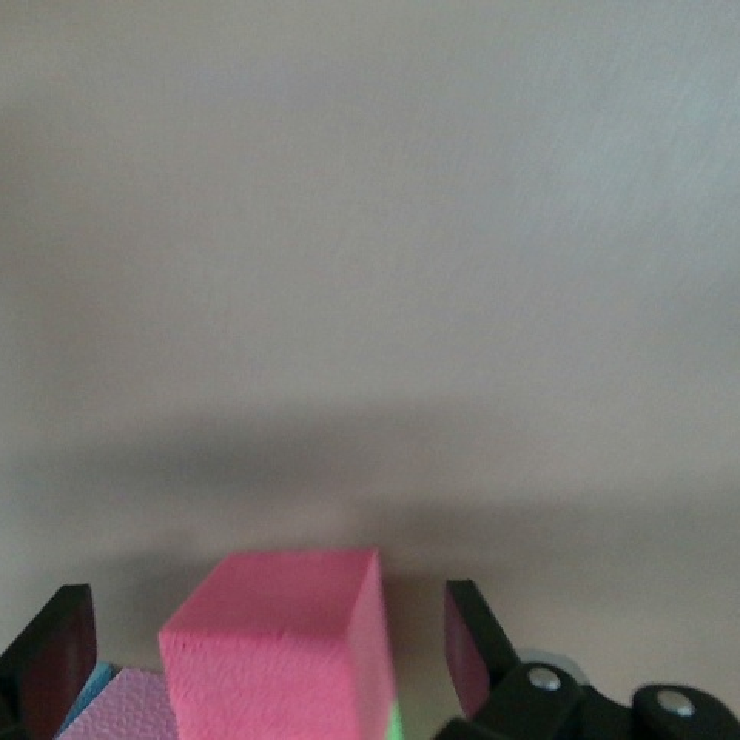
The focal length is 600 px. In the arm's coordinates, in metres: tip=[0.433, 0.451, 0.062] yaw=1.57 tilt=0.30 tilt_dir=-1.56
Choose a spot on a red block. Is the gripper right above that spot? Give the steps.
Red block: pixel (276, 648)
Where the gripper would land: (329, 512)
Error right in the picture ≈ 0.001 m
Error up in the picture ≈ -0.018 m
Picture right, in the arm's axes = (cos(yaw), sin(yaw)) = (cos(1.57), sin(1.57)) = (0.001, 1.000)
Picture up, in the arm's axes = (-sin(yaw), cos(yaw)) = (-1.000, 0.001)
Move = error right × picture right + error up × picture up = 0.001 × (0.001, 1.000) + (-0.018) × (-1.000, 0.001) = (0.018, 0.001) m
Target = tip + move = (0.433, 0.451) + (0.018, 0.001) = (0.451, 0.452) m
Distance to move = √(0.018² + 0.001²) = 0.018 m
Lined up (within 0.02 m)? 0.018 < 0.02, so yes
